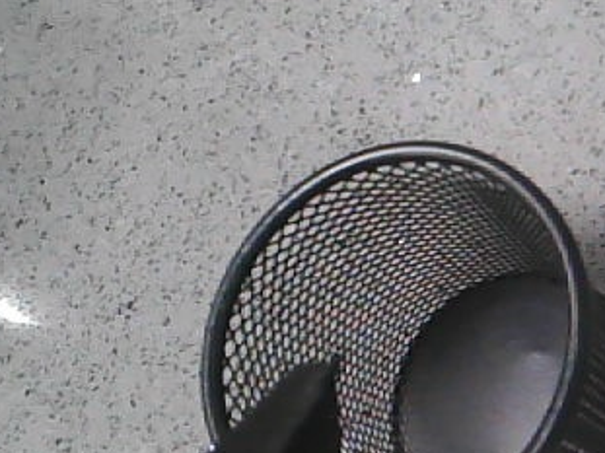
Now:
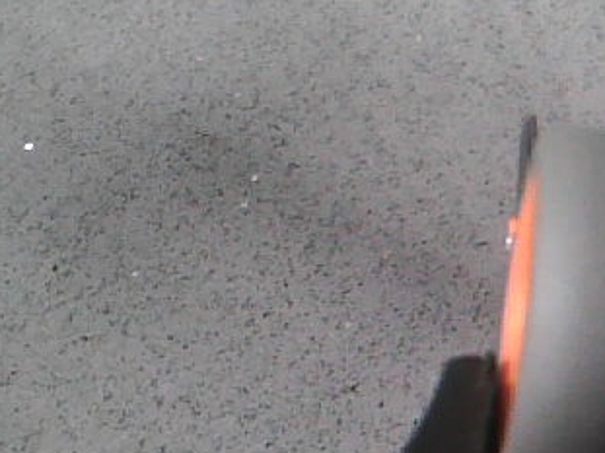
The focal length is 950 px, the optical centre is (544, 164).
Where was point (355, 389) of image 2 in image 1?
[129, 306]
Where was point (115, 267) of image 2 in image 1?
out of view
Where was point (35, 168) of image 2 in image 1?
out of view
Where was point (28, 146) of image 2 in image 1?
out of view
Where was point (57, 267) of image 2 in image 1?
out of view
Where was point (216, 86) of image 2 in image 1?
out of view
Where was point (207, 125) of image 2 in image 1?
out of view
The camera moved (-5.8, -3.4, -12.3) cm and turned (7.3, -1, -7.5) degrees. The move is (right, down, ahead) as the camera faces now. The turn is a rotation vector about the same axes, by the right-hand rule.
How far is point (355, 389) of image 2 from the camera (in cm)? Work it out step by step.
Match in image 1: (129, 306)
Lens distortion: small
Corrected for the turn = (129, 306) rotated by (-7.3, 1, 7.5) degrees = (116, 375)
Disparity in x = 116 - 355 = -239 px
Pixels from centre = 116 - 544 = -428 px
Depth = (focal length · move right - pixels from centre · move ahead) / disparity = (950 · (-5.8) - (-428) · (-12.3)) / (-239) = (-5510 - 5264.4) / (-239) = -10774.4 / (-239) = 45.1 cm
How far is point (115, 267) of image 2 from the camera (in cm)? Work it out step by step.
Match in image 1: out of view, so can't triangulate
Depth ≈ 52.8 cm
